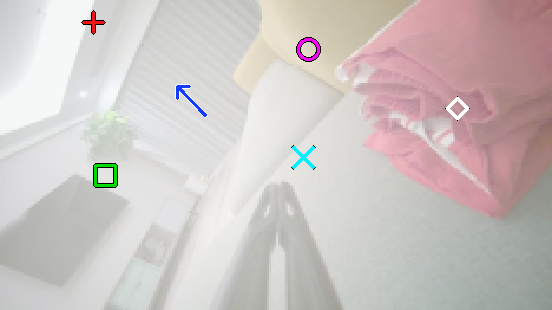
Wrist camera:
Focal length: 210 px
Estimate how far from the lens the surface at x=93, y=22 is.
Maybe 260 cm.

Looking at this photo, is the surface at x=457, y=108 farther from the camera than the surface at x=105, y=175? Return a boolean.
False

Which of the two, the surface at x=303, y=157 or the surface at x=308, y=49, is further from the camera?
The surface at x=308, y=49 is the farther one.

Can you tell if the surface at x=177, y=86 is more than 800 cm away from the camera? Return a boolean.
False

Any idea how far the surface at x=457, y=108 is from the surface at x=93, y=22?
~398 cm

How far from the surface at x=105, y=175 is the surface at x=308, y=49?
Roughly 354 cm in a straight line.

